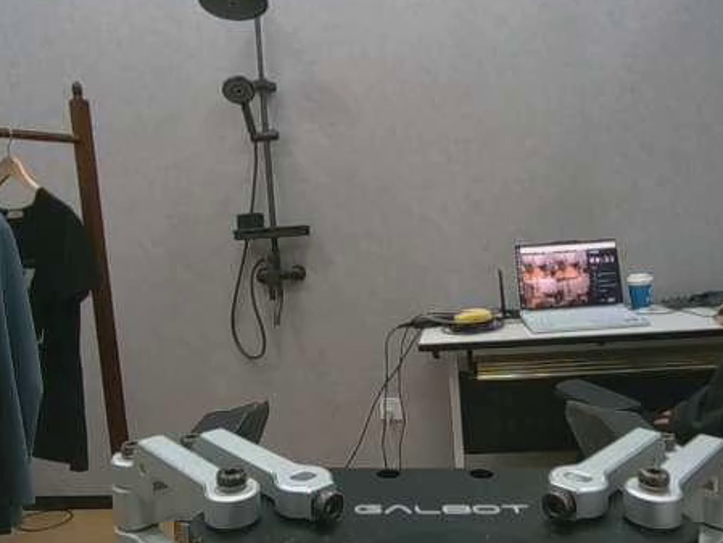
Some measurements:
| the spot at x=153, y=387 camera depth (feet) | 8.5 |
| distance from the spot at x=625, y=353 to the garment at x=58, y=305 (feet) | 5.1 |
| the garment at x=58, y=305 z-depth (feet) | 4.6 |
| nearer item, the spot at x=548, y=113 vs the spot at x=625, y=353 | spot at x=625, y=353 |
| camera-to-spot at x=580, y=116 distance (feet) | 7.2 |
| nearer the camera, the spot at x=451, y=377 or the spot at x=181, y=215 | spot at x=451, y=377 |
| depth to the spot at x=292, y=202 (feet) | 7.9 |
